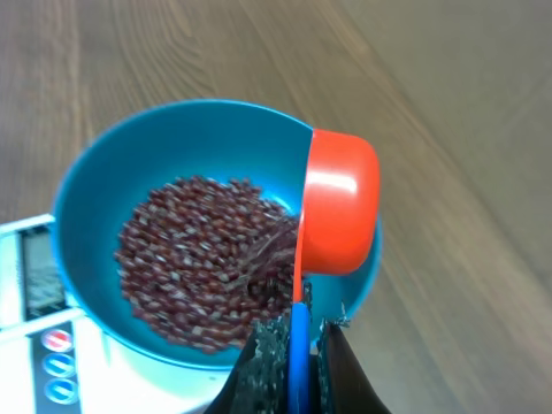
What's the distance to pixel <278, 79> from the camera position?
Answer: 44.9 cm
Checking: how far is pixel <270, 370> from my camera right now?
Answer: 6.7 cm
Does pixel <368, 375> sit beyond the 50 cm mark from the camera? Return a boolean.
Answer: false
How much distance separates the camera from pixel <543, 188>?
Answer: 33.4 cm
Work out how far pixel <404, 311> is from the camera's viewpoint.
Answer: 30.1 cm
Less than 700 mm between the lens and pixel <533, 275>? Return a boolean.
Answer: true
